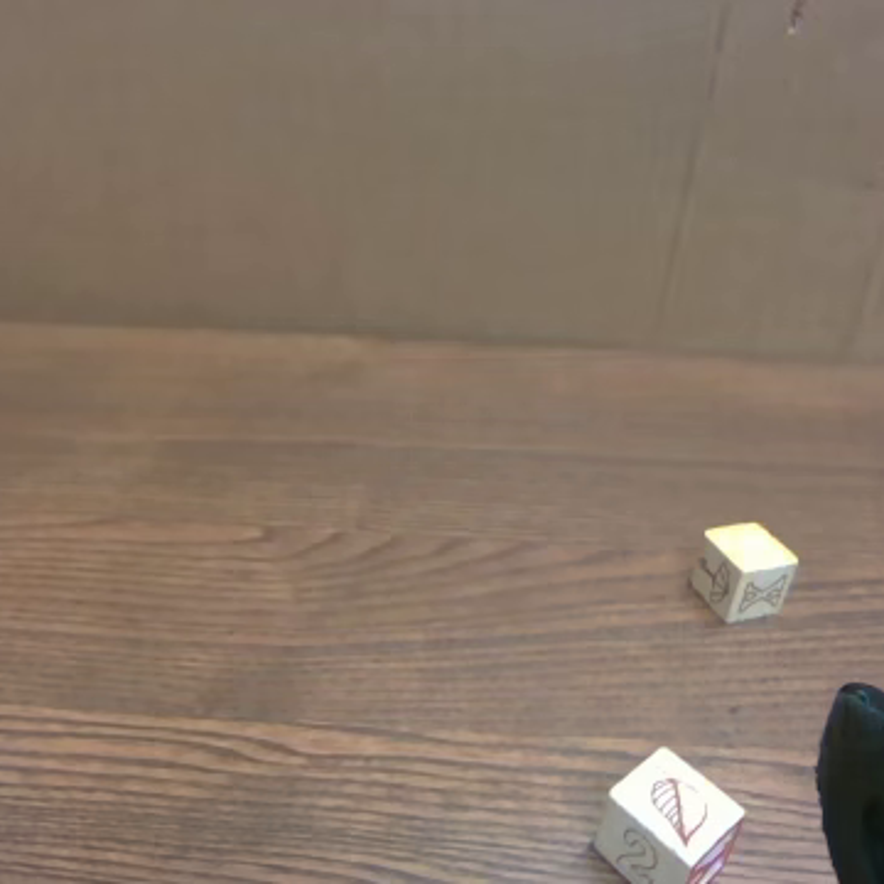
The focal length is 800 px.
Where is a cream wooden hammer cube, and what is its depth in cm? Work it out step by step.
Location: (742, 578)
Edges: (705, 534), (780, 608)
Span in the image = sqrt((780 - 705)**2 + (608 - 534)**2) = 105 px
Physical span ~ 4.6 cm
Depth = focal length * physical span / span in the image = 800 * 4.6 / 105 = 35.0 cm
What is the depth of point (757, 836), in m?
0.265
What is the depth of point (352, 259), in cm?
59.9
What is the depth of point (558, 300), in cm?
60.3
